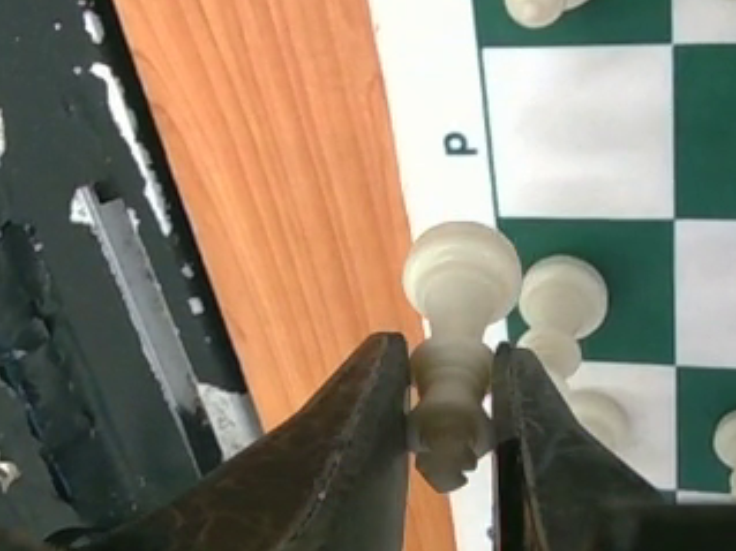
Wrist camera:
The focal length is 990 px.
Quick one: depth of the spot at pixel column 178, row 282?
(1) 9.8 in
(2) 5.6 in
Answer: 1
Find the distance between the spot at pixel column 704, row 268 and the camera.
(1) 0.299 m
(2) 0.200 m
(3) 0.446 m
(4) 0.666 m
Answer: 2
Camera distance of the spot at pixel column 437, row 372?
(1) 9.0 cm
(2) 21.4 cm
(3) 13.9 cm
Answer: 3
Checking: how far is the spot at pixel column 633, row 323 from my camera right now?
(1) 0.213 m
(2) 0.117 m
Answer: 1
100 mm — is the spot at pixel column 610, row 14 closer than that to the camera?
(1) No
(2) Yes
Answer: 1
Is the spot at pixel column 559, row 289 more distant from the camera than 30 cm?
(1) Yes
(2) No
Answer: 2
